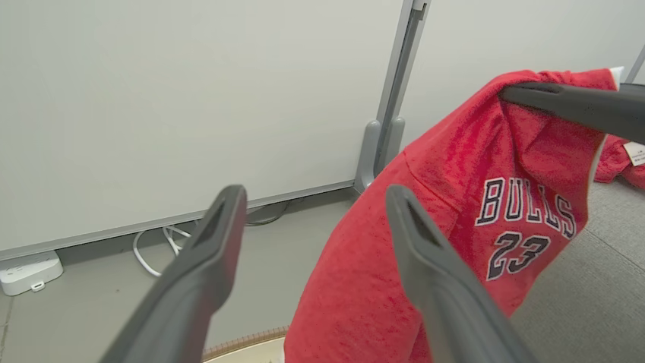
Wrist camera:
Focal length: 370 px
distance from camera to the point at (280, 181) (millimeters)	817
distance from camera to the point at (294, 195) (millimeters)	861
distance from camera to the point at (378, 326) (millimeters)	214
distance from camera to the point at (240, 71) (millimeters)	640
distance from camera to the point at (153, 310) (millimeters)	69
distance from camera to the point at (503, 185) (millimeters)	188
